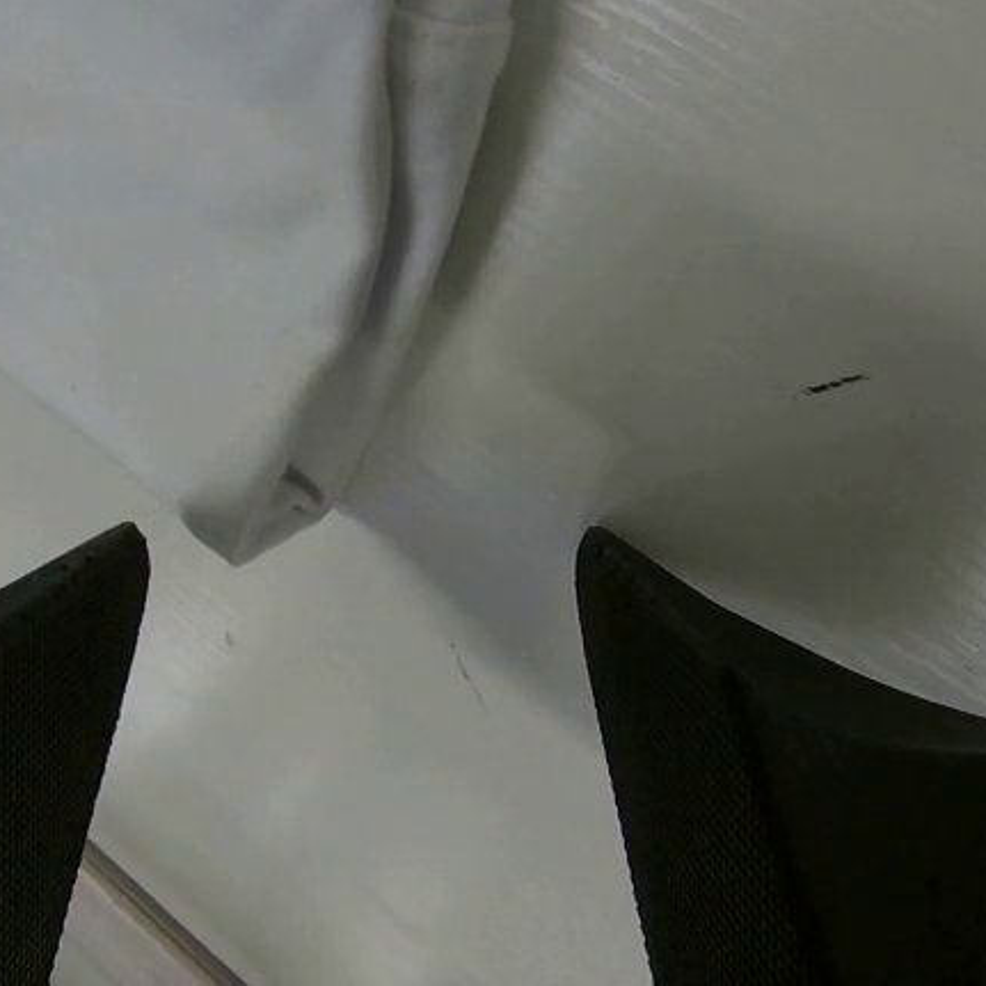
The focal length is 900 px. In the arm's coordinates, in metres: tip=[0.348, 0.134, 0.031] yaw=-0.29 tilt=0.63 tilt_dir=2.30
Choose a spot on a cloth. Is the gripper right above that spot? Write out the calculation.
Cloth: pixel (158, 133)
Where the gripper would land: (420, 488)
Offset right in the image ≈ -0.048 m
Offset up in the image ≈ 0.058 m
Image right, in the arm's axes = (cos(yaw), sin(yaw)) = (cos(-0.29), sin(-0.29)) = (0.958, -0.286)
Image up, in the arm's axes = (-sin(yaw), cos(yaw)) = (0.286, 0.958)
Move = offset right · image right + offset up · image up = -0.048 · (0.958, -0.286) + 0.058 · (0.286, 0.958) = (-0.029, 0.069) m
New position = tip + move = (0.348, 0.134) + (-0.029, 0.069) = (0.319, 0.203) m
Distance to move = √((-0.029)² + 0.069²) = 0.075 m
Lined up (within 0.02 m)? 0.075 ≥ 0.02, so no
